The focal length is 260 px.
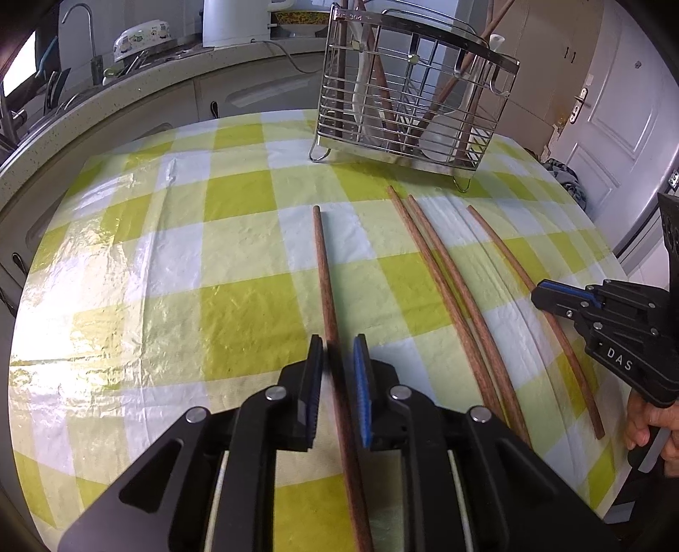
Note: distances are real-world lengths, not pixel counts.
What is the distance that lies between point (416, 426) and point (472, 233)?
0.188 meters

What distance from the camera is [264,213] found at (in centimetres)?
18.3

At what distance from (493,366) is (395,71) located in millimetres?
728

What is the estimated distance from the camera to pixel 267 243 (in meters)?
0.167

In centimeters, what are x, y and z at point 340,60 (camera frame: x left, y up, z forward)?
(-0.2, 18.0, 15.9)

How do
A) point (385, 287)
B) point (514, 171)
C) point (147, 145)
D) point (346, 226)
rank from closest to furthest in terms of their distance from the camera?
1. point (385, 287)
2. point (346, 226)
3. point (147, 145)
4. point (514, 171)

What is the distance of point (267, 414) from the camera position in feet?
0.224

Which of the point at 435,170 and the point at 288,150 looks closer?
the point at 435,170

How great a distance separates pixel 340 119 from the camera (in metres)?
0.191

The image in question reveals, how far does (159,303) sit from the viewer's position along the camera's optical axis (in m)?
0.132

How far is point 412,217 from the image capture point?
20.2 centimetres

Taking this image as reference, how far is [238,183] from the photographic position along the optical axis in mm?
201

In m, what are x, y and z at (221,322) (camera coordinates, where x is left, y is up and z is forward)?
(0.064, -0.024, 0.133)

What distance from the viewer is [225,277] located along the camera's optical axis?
0.150 m

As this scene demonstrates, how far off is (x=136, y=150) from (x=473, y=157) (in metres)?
0.395

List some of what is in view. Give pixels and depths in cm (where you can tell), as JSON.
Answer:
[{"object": "steel wire utensil rack", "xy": [407, 98]}, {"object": "yellow-checked tablecloth", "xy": [233, 306], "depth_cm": 14.0}, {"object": "white door", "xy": [611, 106]}, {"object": "white kettle", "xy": [233, 21]}]

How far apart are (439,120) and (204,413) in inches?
10.26

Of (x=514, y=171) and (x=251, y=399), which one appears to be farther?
(x=514, y=171)
